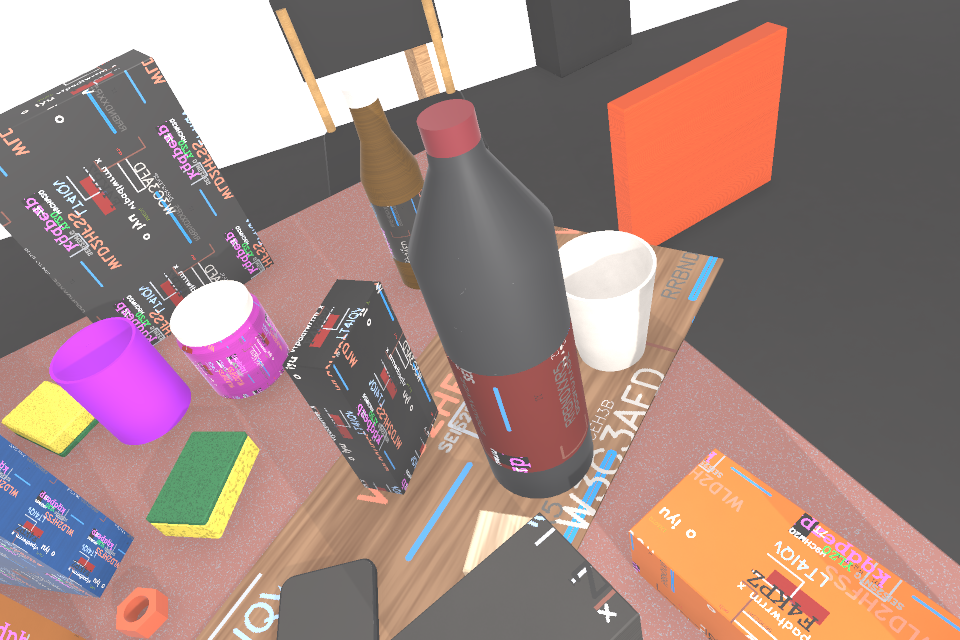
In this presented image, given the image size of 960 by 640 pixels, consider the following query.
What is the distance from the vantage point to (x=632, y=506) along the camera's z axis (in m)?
0.494

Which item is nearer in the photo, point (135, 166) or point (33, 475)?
point (33, 475)

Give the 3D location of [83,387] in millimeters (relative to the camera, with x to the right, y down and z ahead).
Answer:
(-361, 62, 591)

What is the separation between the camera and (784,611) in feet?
1.207

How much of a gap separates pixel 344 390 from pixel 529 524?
189mm

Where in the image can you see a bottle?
[385,172]

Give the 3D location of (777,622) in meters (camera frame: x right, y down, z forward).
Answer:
(0.167, 0.170, 0.365)

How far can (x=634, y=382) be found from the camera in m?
0.570

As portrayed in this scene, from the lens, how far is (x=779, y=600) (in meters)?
0.372

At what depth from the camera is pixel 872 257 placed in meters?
1.747

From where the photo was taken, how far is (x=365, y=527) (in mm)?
529

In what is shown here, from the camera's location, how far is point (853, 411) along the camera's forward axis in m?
1.449

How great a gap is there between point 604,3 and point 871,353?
1.908 m

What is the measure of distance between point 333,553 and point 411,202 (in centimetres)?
33.5

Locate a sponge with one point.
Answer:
[204,484]

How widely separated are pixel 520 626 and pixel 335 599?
0.256m

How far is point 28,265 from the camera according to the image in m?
2.753

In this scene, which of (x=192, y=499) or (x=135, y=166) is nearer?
(x=192, y=499)

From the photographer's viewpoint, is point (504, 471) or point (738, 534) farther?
point (504, 471)
